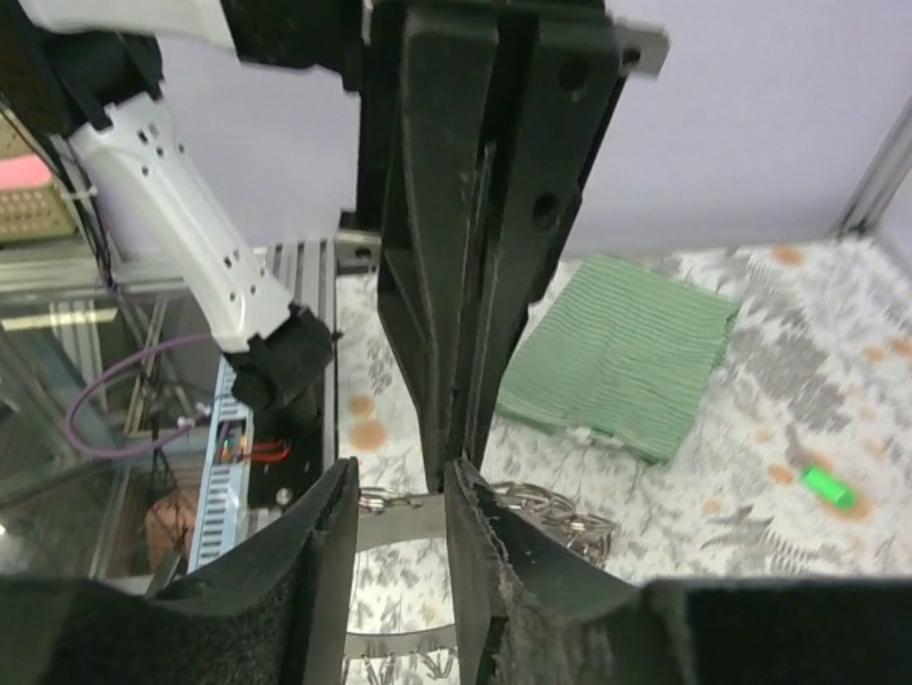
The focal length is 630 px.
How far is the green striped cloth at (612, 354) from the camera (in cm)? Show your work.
Physical size: about 18.5 cm
Edge pixels: (537, 328), (704, 388)
Apparent size = sqrt((704 - 537)^2 + (388 - 328)^2) = 177 px
Distance = focal length * physical size / apparent size = 630 * 18.5 / 177 = 65.8 cm
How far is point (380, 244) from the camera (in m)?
0.21
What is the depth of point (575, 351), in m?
0.69
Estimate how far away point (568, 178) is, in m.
0.16
